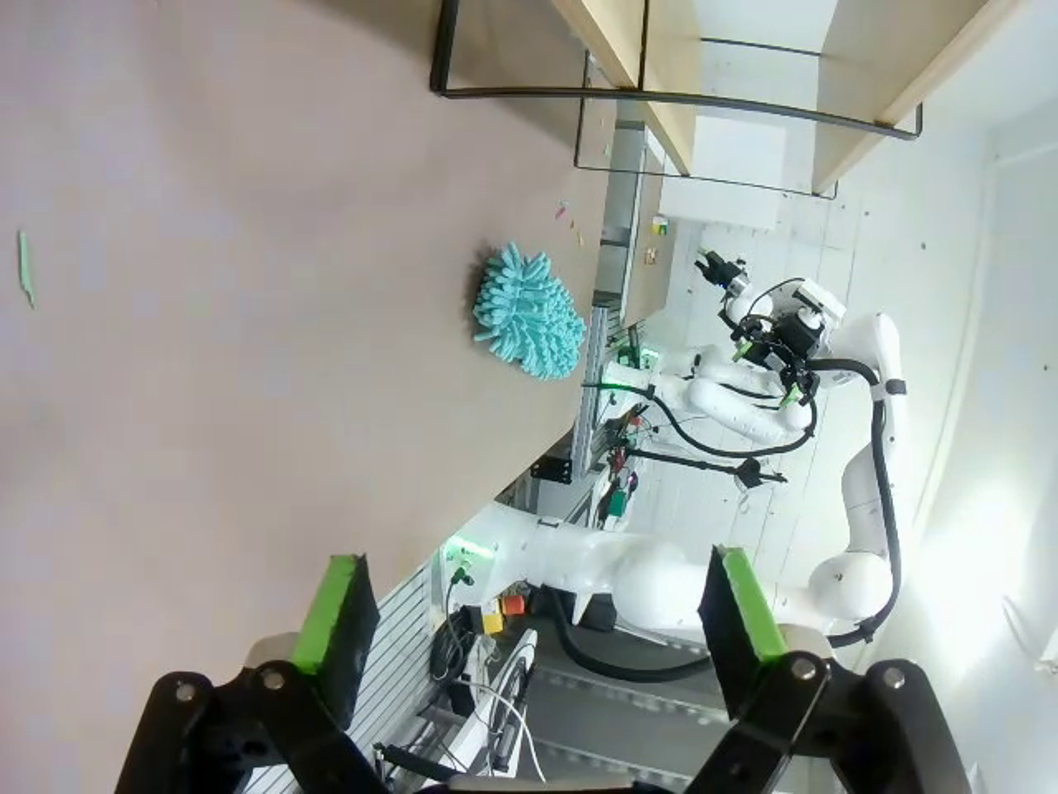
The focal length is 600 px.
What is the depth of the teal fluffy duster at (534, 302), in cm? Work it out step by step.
True size ≈ 11.6 cm
Opposite edges: (518, 359), (548, 258)
Apparent size = sqrt((548 - 518)^2 + (359 - 258)^2) = 105 px
Distance = focal length * true size / apparent size = 600 * 11.6 / 105 = 66.3 cm
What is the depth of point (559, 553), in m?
0.929
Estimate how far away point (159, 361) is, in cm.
24.9
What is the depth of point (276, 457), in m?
0.348
